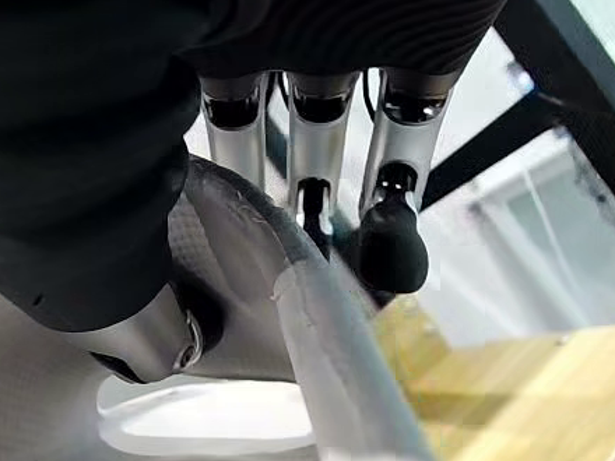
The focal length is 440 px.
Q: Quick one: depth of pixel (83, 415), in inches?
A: 5.8in
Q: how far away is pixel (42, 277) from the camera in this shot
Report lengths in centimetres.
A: 6.2cm
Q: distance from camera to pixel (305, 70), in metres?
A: 0.087m
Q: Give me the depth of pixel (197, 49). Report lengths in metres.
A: 0.077m
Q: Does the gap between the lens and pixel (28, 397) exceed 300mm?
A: No
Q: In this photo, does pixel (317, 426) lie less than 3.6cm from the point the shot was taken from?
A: No
